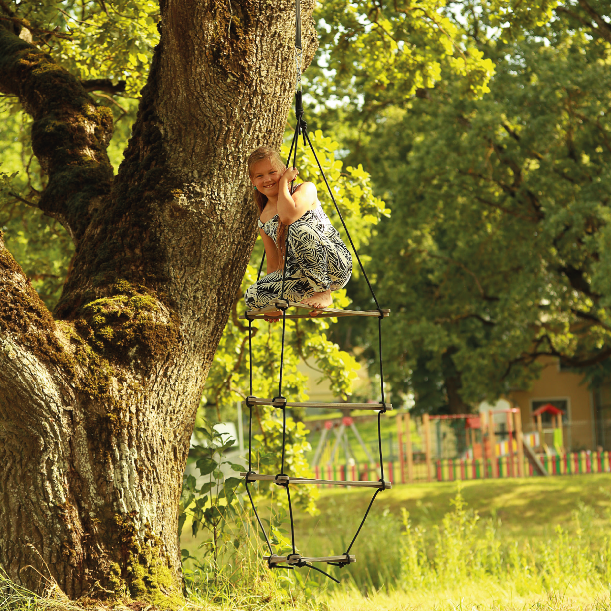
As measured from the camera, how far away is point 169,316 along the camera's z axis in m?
8.29

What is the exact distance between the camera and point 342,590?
14992 millimetres

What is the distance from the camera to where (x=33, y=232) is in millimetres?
15570

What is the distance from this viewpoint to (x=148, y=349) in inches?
317

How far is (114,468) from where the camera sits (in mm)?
7746

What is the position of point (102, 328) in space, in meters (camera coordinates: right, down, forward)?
(-1.17, 0.13, 7.92)

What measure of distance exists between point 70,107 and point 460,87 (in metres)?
7.86

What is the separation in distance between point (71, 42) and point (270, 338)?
12.6ft

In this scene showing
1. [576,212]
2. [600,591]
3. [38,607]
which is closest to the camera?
[38,607]

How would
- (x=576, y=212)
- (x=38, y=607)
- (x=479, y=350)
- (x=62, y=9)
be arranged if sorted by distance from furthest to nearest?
(x=479, y=350)
(x=576, y=212)
(x=62, y=9)
(x=38, y=607)

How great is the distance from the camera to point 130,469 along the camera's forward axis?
7.84 m

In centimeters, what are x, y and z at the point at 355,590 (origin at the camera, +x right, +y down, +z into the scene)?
(50, 285, 1374)

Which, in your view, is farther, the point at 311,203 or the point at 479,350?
the point at 479,350

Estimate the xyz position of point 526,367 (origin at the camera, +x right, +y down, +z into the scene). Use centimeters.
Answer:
(607, 171, 3766)

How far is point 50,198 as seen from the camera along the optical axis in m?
9.90

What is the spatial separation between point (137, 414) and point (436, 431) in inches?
1475

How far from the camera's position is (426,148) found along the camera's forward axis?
103 feet

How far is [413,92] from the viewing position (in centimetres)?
1725

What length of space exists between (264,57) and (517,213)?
24.6 meters

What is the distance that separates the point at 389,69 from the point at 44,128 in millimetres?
7382

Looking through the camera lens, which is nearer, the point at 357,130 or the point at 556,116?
the point at 556,116

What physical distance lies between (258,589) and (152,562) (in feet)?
4.44

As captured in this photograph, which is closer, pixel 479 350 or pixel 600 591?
pixel 600 591
